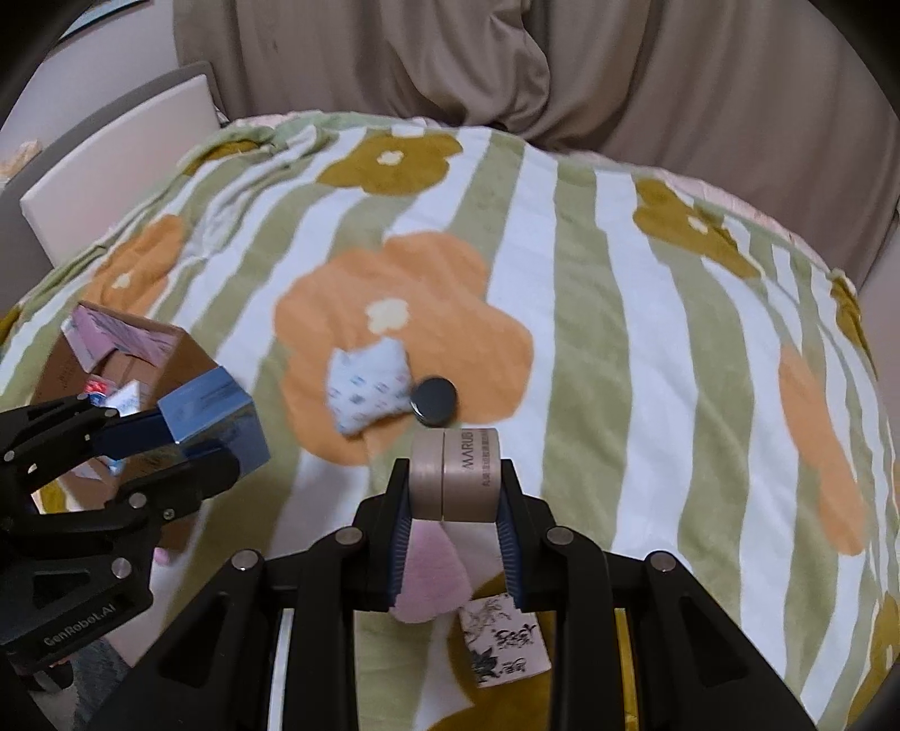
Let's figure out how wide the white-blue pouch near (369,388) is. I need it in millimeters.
67
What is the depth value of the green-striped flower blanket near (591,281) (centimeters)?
33.8
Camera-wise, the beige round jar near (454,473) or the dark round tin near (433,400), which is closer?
beige round jar
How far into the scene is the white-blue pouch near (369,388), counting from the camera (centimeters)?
24.9
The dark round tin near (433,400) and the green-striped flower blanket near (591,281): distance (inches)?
8.5
